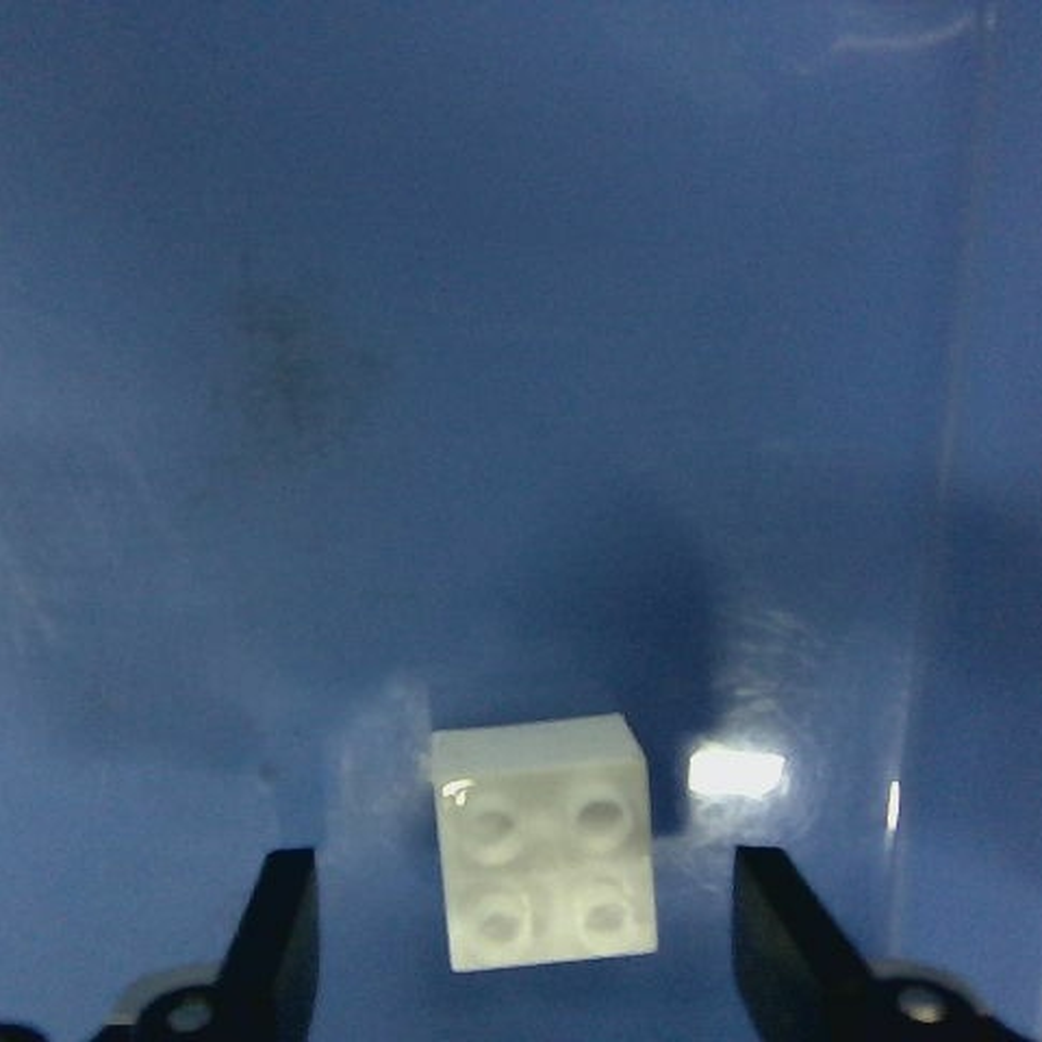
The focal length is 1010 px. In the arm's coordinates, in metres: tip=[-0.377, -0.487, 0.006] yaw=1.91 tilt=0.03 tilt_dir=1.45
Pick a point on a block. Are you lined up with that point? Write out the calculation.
Block: at (543, 815)
Where the gripper would land: (533, 886)
Gap right in the picture ~ 0.001 m
Gap up in the picture ~ 0.015 m
Picture right, in the arm's axes = (cos(yaw), sin(yaw)) = (cos(1.91), sin(1.91)) = (-0.333, 0.943)
Picture up, in the arm's axes = (-sin(yaw), cos(yaw)) = (-0.943, -0.333)
Move = gap right * picture right + gap up * picture up = 0.001 * (-0.333, 0.943) + 0.015 * (-0.943, -0.333) = (-0.014, -0.004) m
Target = tip + move = (-0.377, -0.487) + (-0.014, -0.004) = (-0.391, -0.491) m
Length of the move = sqrt((-0.014)**2 + (-0.004)**2) = 0.015 m
Lined up (within 0.02 m)? 0.015 < 0.02, so yes
